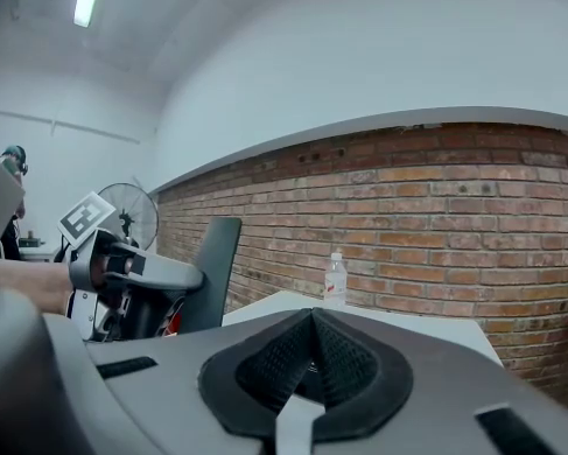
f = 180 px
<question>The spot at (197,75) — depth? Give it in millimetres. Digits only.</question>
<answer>1460</answer>
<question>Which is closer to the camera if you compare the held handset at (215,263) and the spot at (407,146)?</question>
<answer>held handset at (215,263)</answer>
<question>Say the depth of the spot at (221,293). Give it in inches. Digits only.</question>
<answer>7</answer>
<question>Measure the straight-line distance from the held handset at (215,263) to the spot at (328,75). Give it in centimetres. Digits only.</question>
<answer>79</answer>
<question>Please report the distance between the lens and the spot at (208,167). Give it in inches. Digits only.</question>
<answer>45</answer>
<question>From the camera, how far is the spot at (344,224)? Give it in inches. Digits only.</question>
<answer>26</answer>
